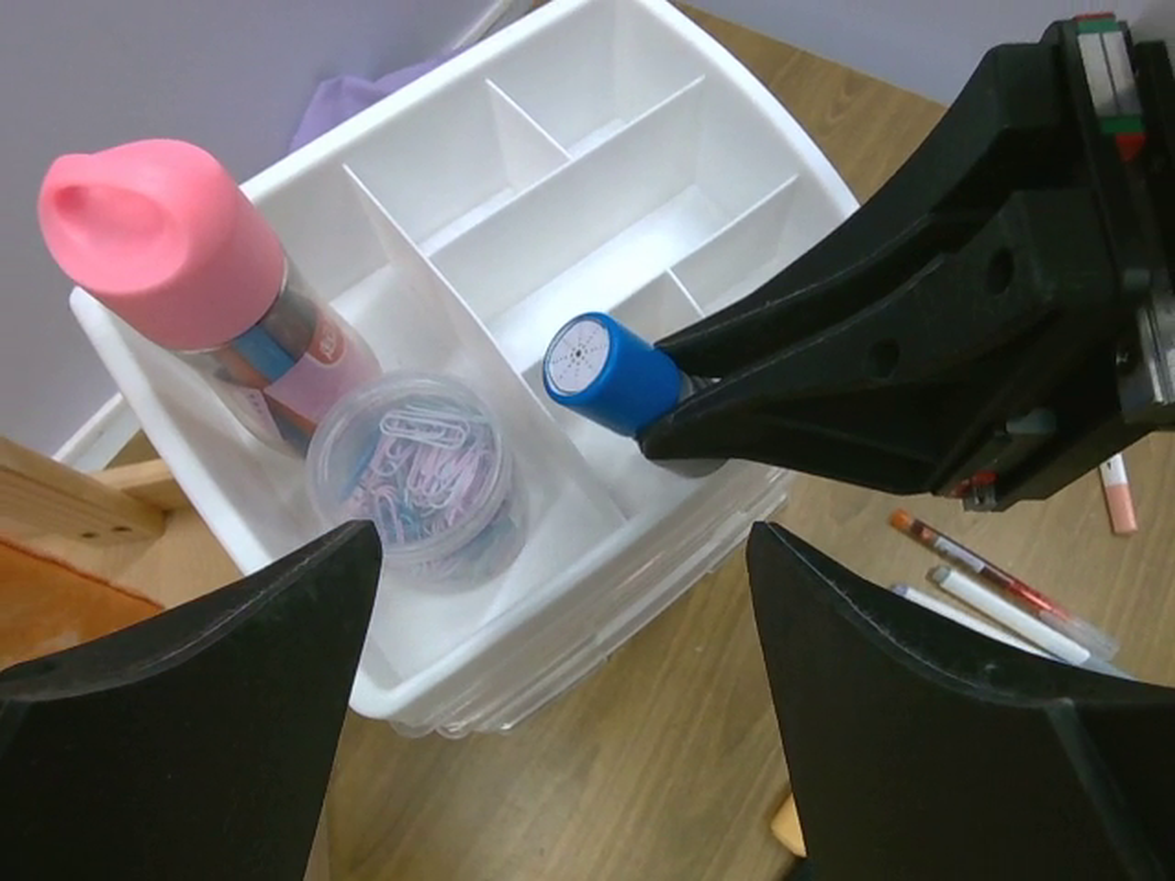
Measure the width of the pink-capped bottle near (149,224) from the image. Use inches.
1.6 in
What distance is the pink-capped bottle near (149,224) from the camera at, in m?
0.155 m
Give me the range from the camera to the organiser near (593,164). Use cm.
26.0 cm
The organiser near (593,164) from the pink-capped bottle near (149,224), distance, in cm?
15.3 cm
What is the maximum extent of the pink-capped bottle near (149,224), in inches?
3.8 in
